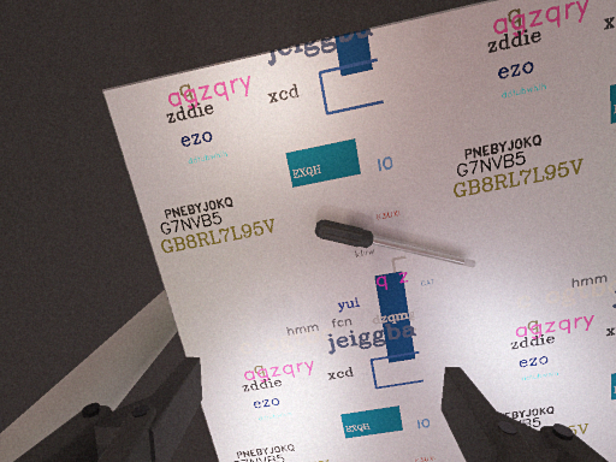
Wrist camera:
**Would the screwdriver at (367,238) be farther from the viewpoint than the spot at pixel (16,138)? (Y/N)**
N.

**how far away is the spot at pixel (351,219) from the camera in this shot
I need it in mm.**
269 mm.

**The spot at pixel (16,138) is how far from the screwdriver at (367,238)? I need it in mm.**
1388 mm.

